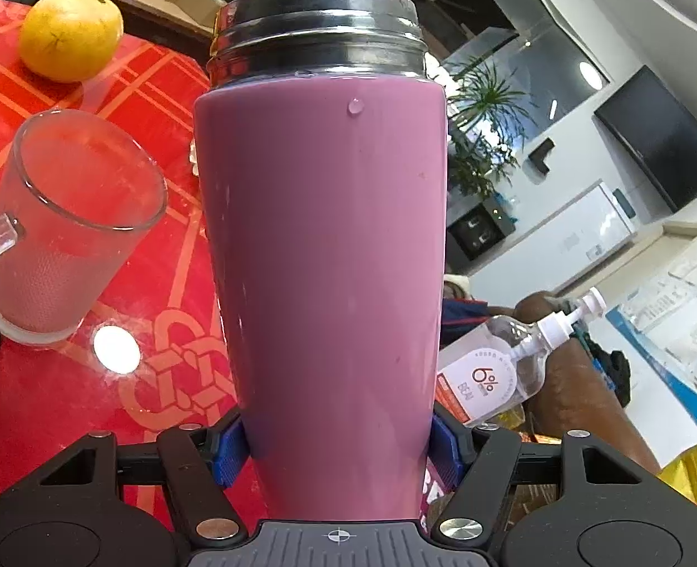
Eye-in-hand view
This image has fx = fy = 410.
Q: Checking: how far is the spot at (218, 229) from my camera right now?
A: 75 mm
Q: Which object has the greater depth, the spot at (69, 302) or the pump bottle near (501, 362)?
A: The pump bottle near (501, 362)
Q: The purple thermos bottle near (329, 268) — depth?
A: 71 mm
